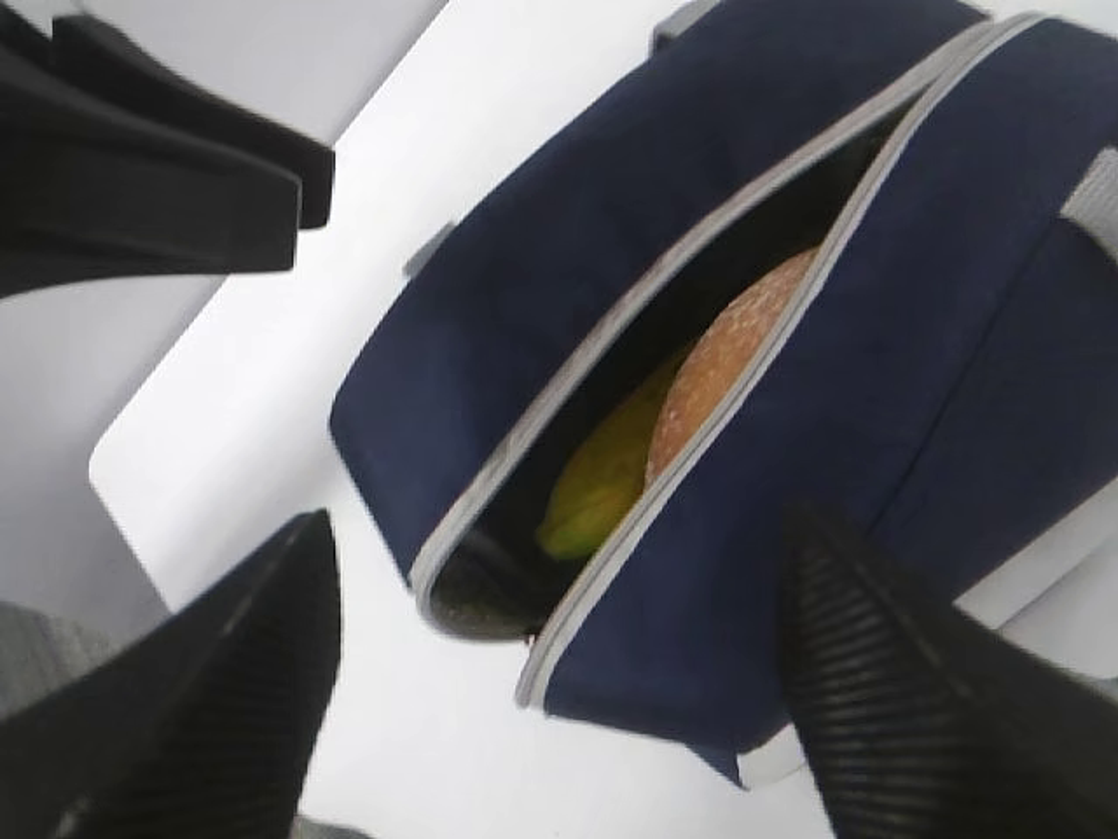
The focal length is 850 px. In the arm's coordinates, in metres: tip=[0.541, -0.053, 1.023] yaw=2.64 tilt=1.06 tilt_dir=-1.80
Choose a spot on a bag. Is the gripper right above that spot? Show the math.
Bag: pixel (930, 392)
Where the gripper would land: (734, 710)
Gap right in the image ≈ 0.057 m
Gap up in the image ≈ 0.058 m
Image right, in the arm's axes = (cos(yaw), sin(yaw)) = (cos(2.64), sin(2.64)) = (-0.877, 0.481)
Image up, in the arm's axes = (-sin(yaw), cos(yaw)) = (-0.481, -0.877)
Move = gap right * image right + gap up * image up = 0.057 * (-0.877, 0.481) + 0.058 * (-0.481, -0.877) = (-0.078, -0.023) m
New position = tip + move = (0.541, -0.053) + (-0.078, -0.023) = (0.463, -0.076) m
Distance to move = sqrt((-0.078)^2 + (-0.023)^2) = 0.081 m
Lined up (within 0.02 m)? 0.081 >= 0.02, so no
